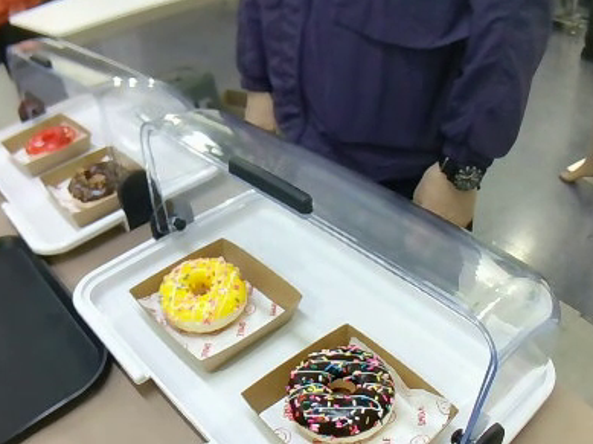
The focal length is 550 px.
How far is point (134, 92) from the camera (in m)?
0.633
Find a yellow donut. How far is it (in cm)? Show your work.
Position in the image: (203, 295)
Opposite edges: (160, 295), (247, 295)
Apparent span = 247 - 160 = 87 px
Physical span: about 9.0 cm
Depth = focal length * physical span / apparent span = 550 * 9.0 / 87 = 56.9 cm
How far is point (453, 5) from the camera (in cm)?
59.1
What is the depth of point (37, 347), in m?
0.573
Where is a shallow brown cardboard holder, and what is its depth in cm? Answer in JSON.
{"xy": [264, 279], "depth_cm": 59.5}
